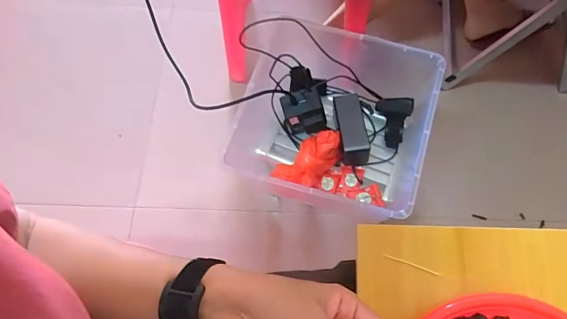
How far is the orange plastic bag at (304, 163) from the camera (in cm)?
66.4
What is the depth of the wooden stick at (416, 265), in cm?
37.6
